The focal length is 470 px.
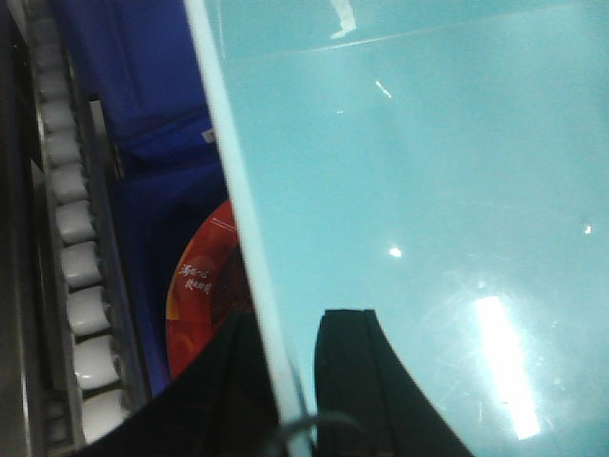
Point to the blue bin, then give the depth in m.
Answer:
[428, 190], 0.213 m

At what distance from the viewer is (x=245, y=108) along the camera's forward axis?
0.732ft

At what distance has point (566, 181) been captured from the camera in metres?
0.220

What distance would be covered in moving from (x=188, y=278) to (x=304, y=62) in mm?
566

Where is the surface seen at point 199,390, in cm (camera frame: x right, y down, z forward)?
(-1.6, 3.1, 8.1)

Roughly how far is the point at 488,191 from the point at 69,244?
0.284m

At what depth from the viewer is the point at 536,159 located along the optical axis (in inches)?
8.71

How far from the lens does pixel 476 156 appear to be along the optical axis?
8.62 inches

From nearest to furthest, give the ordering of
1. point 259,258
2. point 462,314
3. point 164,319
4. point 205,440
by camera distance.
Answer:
point 205,440, point 259,258, point 462,314, point 164,319

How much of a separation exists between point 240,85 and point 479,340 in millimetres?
155

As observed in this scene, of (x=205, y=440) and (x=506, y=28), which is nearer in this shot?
(x=205, y=440)

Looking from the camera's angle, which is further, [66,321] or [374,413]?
[66,321]

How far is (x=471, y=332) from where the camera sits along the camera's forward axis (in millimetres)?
198

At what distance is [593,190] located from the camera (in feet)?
0.724

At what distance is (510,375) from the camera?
0.197 m

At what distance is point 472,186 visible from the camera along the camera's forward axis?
0.705 ft

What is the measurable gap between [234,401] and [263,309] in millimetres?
23

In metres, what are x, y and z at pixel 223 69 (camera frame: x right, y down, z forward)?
(-0.032, -0.064, 0.219)
